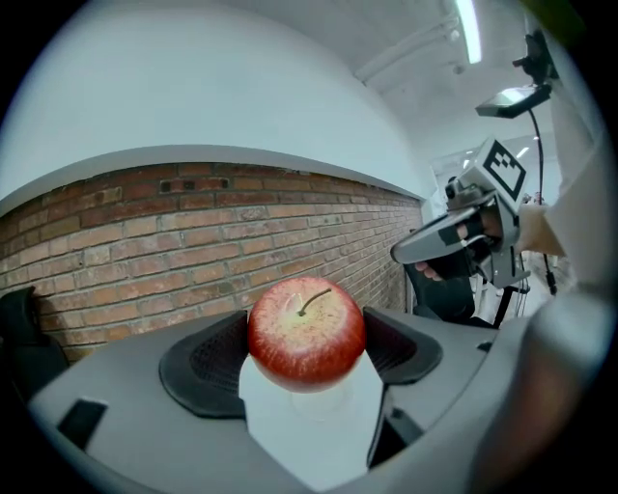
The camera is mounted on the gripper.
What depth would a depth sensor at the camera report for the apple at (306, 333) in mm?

about 62 mm

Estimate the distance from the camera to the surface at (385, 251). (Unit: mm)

about 1103 mm

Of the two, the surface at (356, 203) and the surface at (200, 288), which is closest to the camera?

the surface at (200, 288)

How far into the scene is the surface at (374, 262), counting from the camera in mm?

about 971 mm

